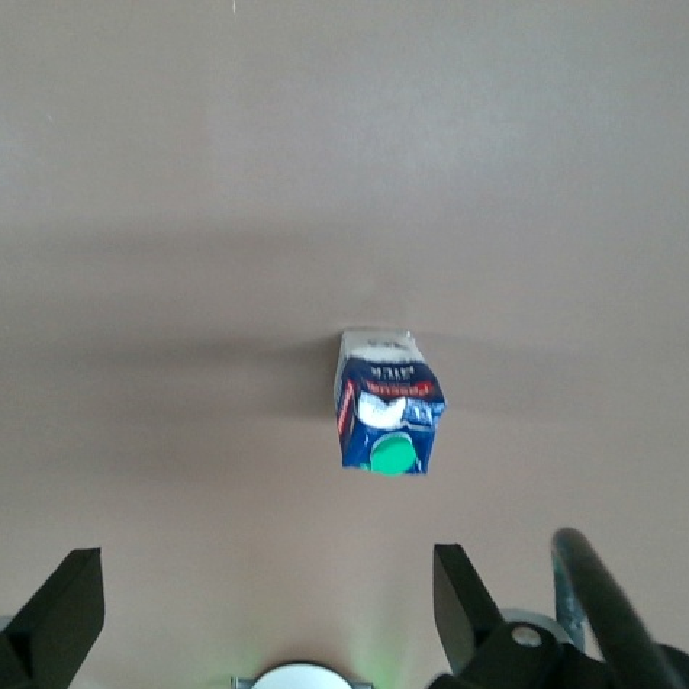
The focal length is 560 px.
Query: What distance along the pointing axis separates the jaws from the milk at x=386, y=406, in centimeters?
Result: 23.9 cm.
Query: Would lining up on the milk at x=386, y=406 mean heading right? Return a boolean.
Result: True
